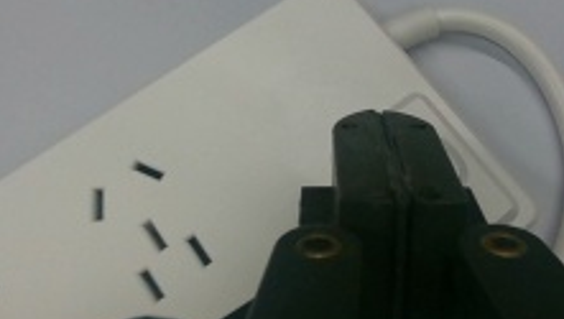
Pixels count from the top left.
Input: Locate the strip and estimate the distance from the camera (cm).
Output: (174, 202), 13.7 centimeters
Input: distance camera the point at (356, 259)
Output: Maybe 7.0 centimeters.
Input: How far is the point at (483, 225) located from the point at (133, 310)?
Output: 8.6 centimeters or so.
